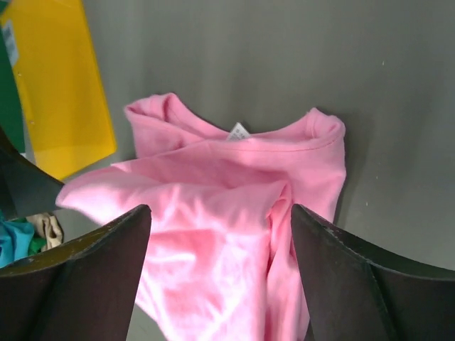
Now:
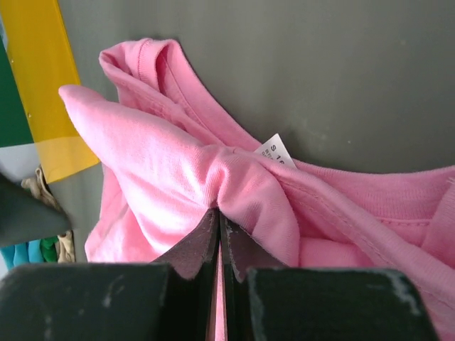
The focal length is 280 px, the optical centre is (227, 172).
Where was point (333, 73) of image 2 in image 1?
[307, 59]
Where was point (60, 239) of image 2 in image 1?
[49, 240]
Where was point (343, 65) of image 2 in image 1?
[312, 55]
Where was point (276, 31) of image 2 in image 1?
[275, 40]
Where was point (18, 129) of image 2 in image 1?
[11, 139]
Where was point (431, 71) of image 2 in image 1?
[352, 54]
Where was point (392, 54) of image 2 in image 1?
[335, 48]
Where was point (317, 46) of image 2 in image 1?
[299, 47]
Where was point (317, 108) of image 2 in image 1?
[300, 79]
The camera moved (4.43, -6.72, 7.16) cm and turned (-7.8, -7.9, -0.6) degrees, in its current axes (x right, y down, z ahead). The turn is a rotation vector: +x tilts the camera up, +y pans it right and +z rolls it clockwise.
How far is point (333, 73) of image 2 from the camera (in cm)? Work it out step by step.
In image 1: (307, 59)
Lens distortion: small
Without the rotation = (307, 59) rotated by (7.8, 7.9, 0.6) degrees = (360, 5)
Parallax in y = 5 − 73 = -68 px
Pixels from centre = 5 − 172 = -167 px
Depth = (focal length × move down − pixels from centre × move ahead) ÷ parallax = (280 × (-6.72) − (-167) × 7.16) ÷ (-68) = (-1881.6 − (-1195.72)) ÷ (-68) = -685.88 ÷ (-68) = 10.1 cm
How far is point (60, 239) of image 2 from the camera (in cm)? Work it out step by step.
In image 1: (49, 240)
Lens distortion: small
Without the rotation = (49, 240) rotated by (7.8, 7.9, 0.6) degrees = (102, 196)
Parallax in y = 196 − 239 = -43 px
Pixels from centre = 196 − 172 = 24 px
Depth = (focal length × move down − pixels from centre × move ahead) ÷ parallax = (280 × (-6.72) − 24 × 7.16) ÷ (-43) = (-1881.6 − 171.84) ÷ (-43) = -2053.44 ÷ (-43) = 47.8 cm
